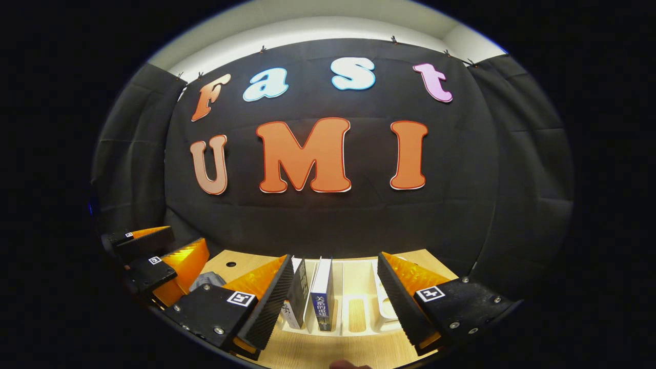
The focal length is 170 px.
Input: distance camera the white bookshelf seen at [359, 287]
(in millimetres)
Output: 434 millimetres
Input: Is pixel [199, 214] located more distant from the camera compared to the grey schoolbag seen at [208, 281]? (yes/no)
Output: Yes
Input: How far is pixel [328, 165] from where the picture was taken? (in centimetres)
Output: 57.6 centimetres
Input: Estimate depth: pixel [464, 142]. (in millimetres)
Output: 539 millimetres
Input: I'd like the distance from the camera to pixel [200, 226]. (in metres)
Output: 0.719 metres
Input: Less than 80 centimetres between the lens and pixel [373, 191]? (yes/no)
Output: Yes
